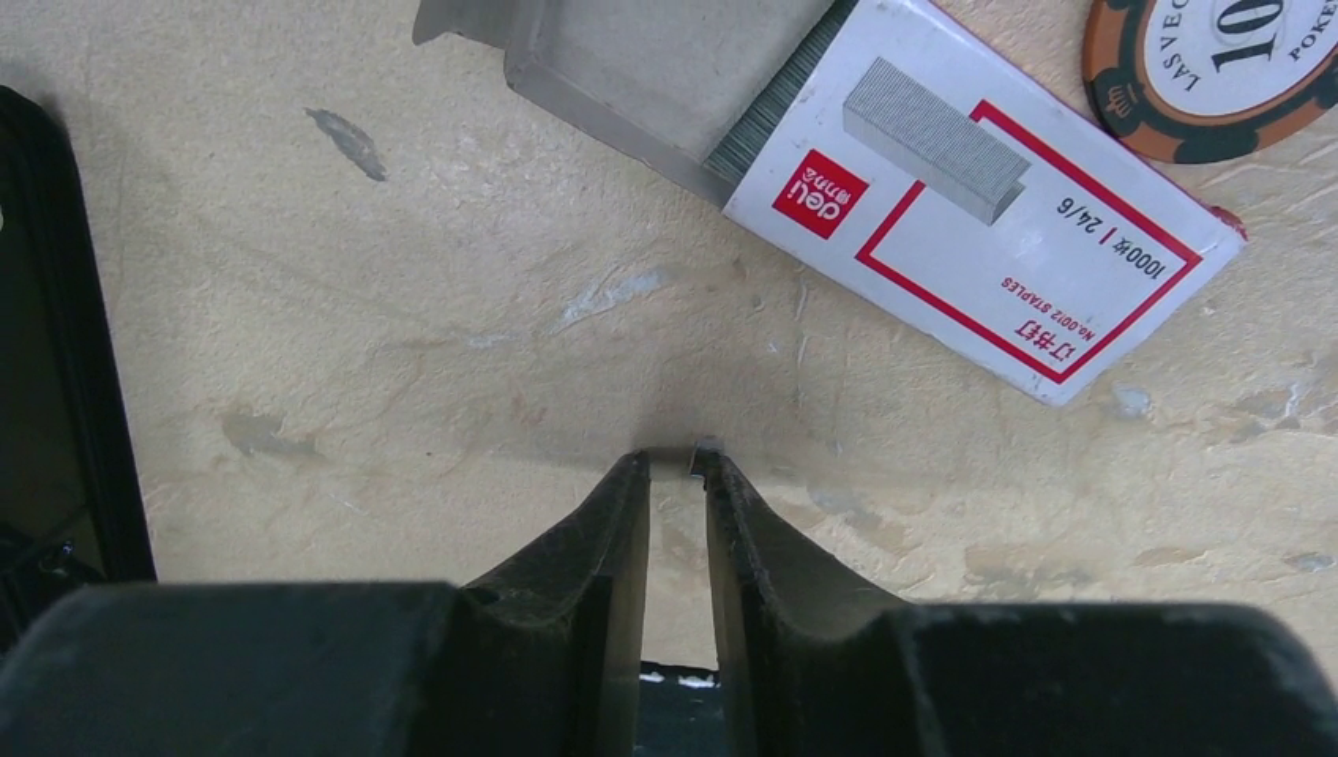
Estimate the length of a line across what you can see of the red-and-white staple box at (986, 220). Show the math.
Actual size ≈ 3.6 cm
Edges: (917, 327), (1063, 104)
Size in the image = √((1063 − 917)² + (327 − 104)²) = 267 px
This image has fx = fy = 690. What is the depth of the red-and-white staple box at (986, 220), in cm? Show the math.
Distance = focal length × actual size / size in the image = 690 × 3.6 / 267 = 9.3 cm
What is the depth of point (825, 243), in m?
0.102
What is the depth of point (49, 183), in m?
0.116
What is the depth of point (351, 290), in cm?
13.1
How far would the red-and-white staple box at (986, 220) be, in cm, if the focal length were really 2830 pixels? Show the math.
Distance = focal length × actual size / size in the image = 2830 × 3.6 / 267 = 38.2 cm
